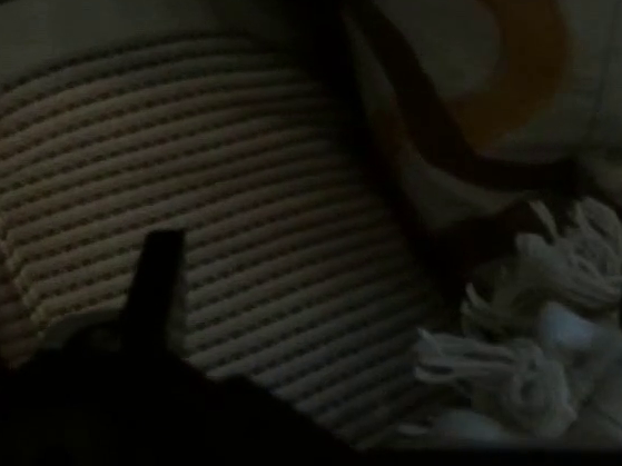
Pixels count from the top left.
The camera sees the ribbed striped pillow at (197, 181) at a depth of 30 centimetres.
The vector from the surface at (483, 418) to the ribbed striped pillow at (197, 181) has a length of 15 centimetres.
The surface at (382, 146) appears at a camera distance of 35 centimetres.
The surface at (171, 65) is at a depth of 31 centimetres.
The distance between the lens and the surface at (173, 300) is 13 centimetres.
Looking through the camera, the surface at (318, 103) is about 35 centimetres away.
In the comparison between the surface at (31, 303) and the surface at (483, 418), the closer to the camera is the surface at (483, 418).
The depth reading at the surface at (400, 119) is 33 centimetres.
